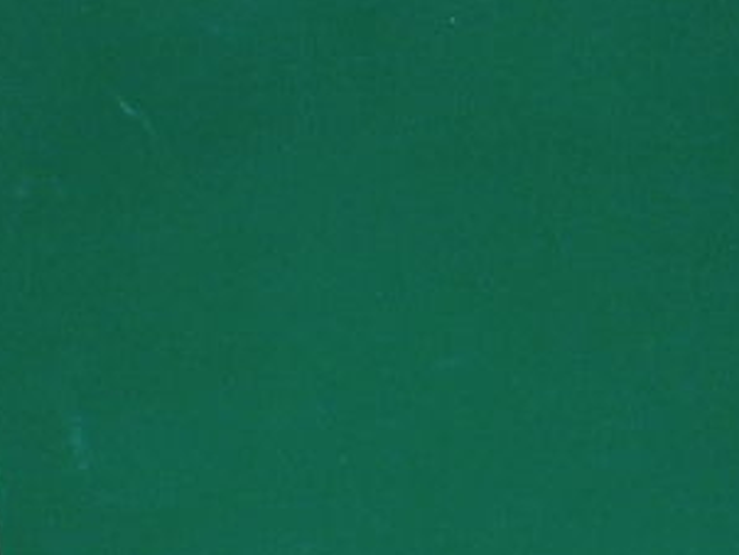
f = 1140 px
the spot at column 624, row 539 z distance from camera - 217 millimetres
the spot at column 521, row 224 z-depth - 206 millimetres
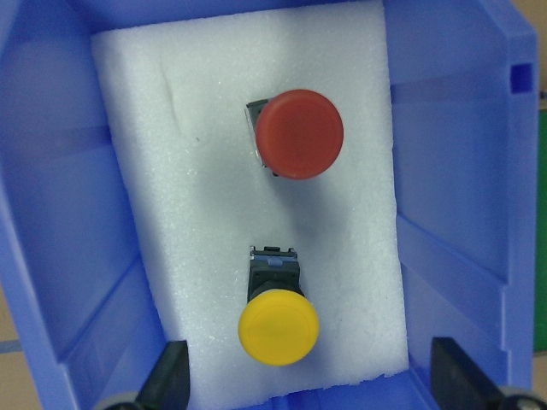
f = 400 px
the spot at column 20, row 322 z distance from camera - 148 millimetres
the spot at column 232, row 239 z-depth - 254 millimetres
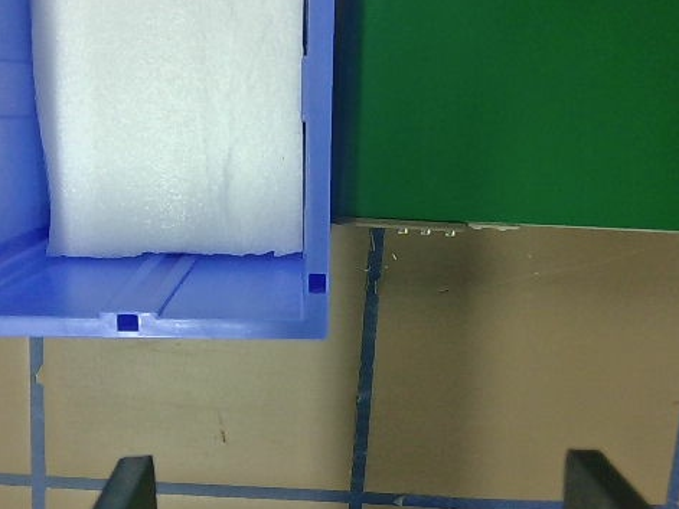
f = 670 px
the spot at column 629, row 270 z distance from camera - 488 millimetres
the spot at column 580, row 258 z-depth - 484 millimetres
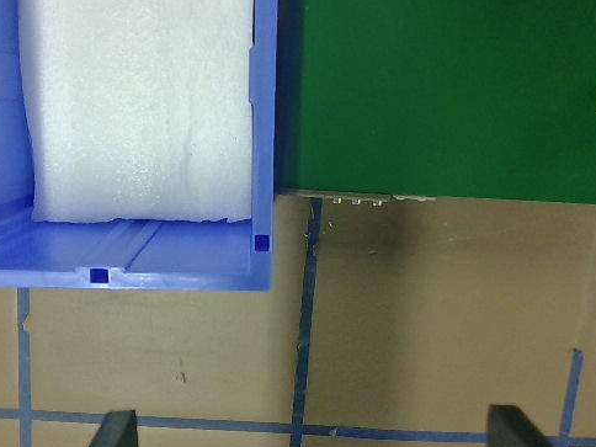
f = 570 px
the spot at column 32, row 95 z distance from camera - 403 millimetres
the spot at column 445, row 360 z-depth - 509 millimetres
